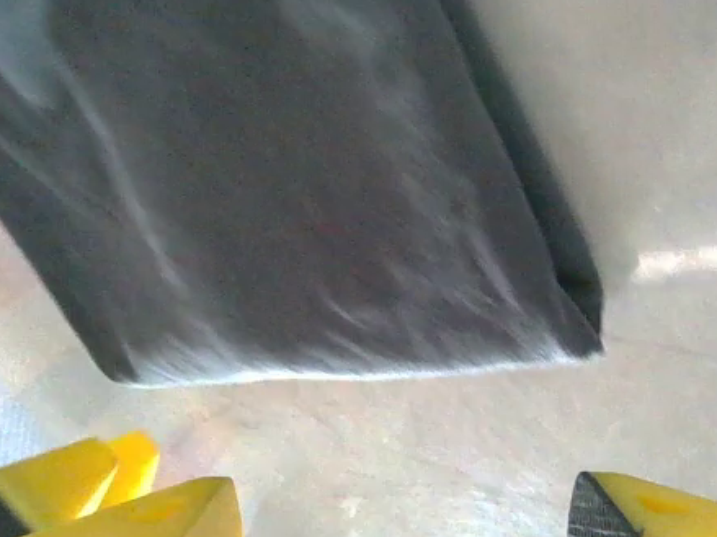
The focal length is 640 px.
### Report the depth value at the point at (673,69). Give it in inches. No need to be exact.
5 inches

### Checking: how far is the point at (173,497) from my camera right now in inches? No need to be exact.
3 inches

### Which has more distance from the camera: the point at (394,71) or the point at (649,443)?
the point at (649,443)

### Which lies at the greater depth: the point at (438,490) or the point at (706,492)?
the point at (438,490)

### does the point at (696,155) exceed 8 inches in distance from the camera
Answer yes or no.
no

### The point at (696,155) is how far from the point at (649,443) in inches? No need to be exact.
3 inches

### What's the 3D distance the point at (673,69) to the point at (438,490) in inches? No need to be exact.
7 inches

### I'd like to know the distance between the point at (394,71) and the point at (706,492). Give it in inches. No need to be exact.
6 inches

